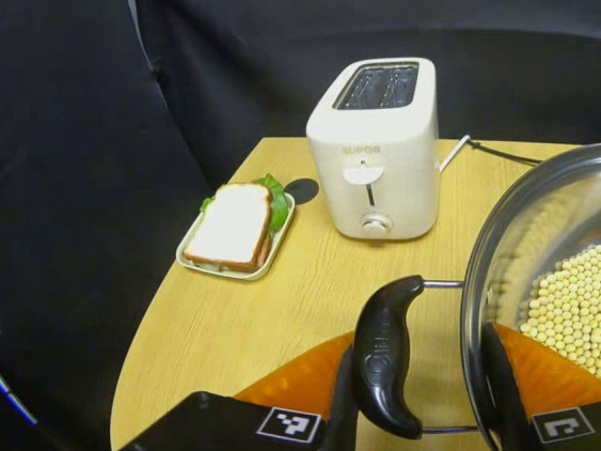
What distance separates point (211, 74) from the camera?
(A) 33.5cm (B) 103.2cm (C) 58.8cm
(C)
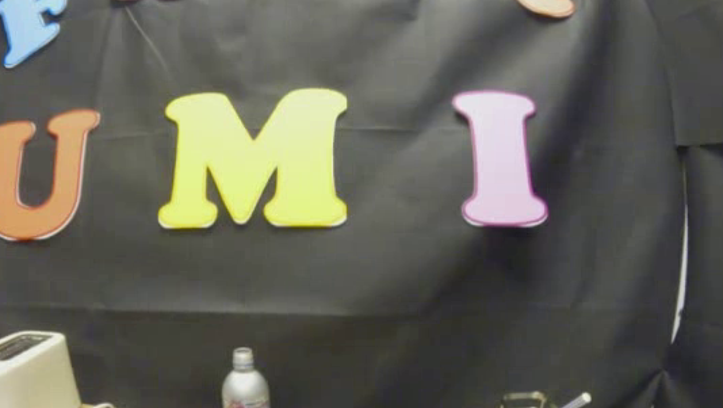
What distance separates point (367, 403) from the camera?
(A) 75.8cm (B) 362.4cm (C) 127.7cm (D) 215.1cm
(A)
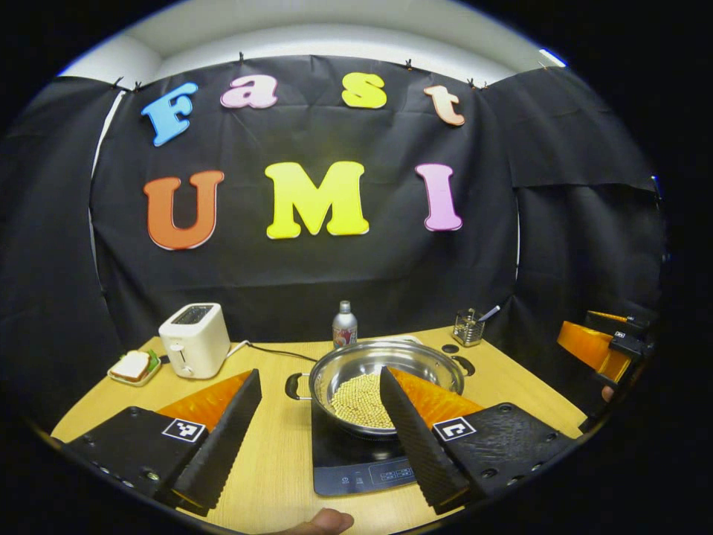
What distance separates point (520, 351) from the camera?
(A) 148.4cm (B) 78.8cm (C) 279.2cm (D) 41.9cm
(B)
